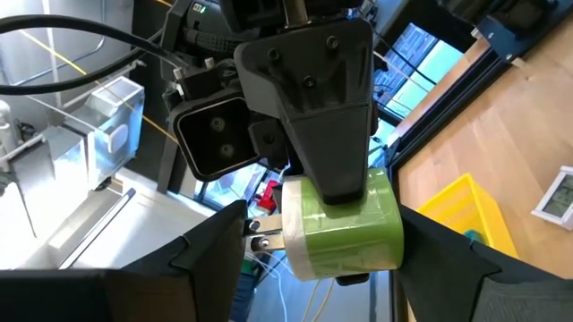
Input: I'd like the distance from the camera to the green two-prong plug charger seen at (x=345, y=237). Reply in plain English.
Output: I'd say 8.5 cm.
Input: How do pixel (x=303, y=237) and pixel (x=157, y=223) compare, which is closer to the camera? Reply in plain English.
Output: Pixel (x=303, y=237) is closer.
Input: So how much further back is pixel (x=287, y=275) than pixel (x=551, y=222), then? Reply in plain English.
Output: by 349.0 cm
Input: Order pixel (x=448, y=138) and pixel (x=240, y=67) by distance to the camera: which is closest? Reply in plain English.
Output: Pixel (x=240, y=67) is closest.
Input: what is distance between pixel (x=502, y=98) and the green two-prong plug charger seen at (x=345, y=237)
Reply in plain English.
Output: That's roughly 53.1 cm.
Input: Give an estimate of the distance between pixel (x=287, y=275) and pixel (x=303, y=237). Reply in plain English.
Output: Just about 398.8 cm.
Input: Using depth, how far is pixel (x=240, y=67) from pixel (x=157, y=223)? Reply in plain English.
Output: ~454.4 cm
